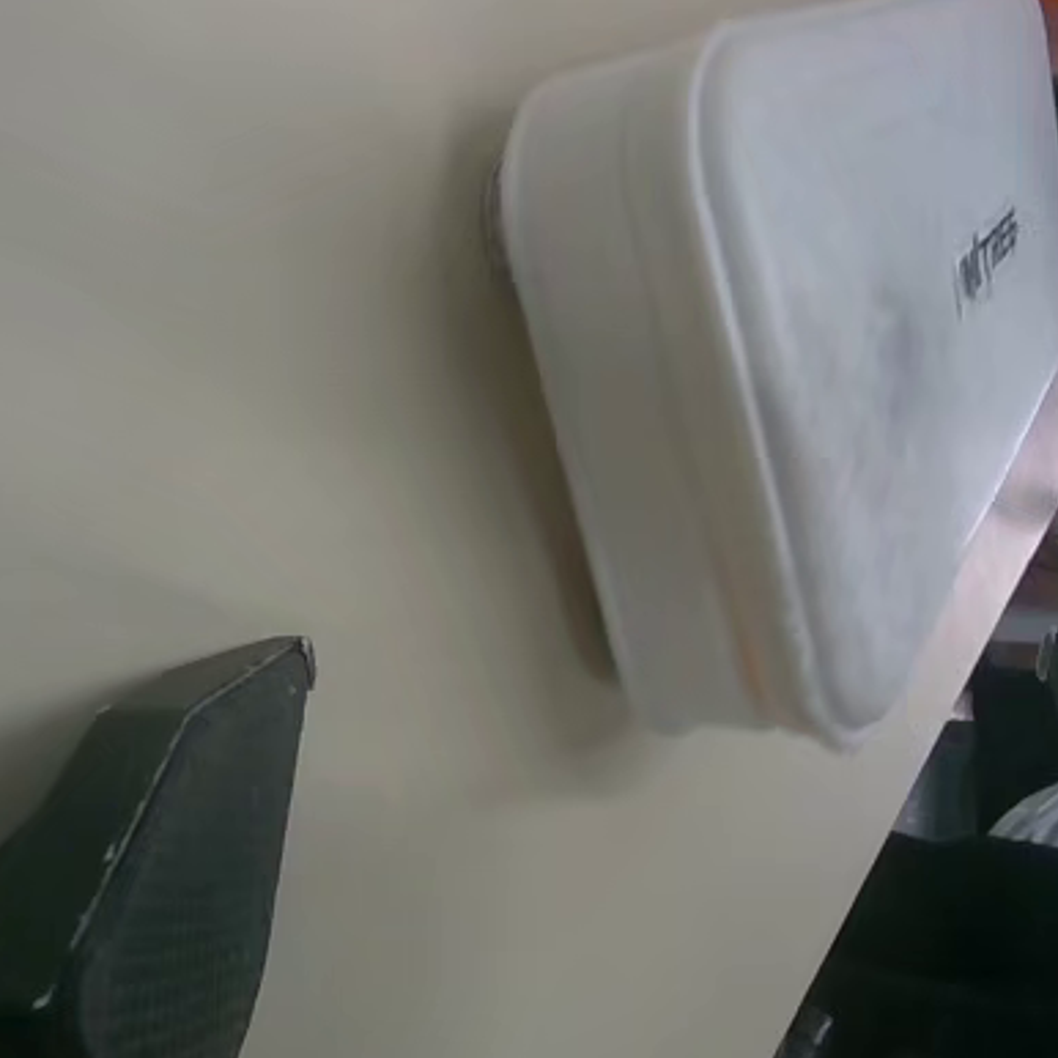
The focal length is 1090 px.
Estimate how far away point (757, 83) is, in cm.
10.5
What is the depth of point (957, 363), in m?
0.160
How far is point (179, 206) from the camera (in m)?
0.090
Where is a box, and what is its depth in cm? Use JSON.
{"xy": [831, 343], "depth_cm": 11.5}
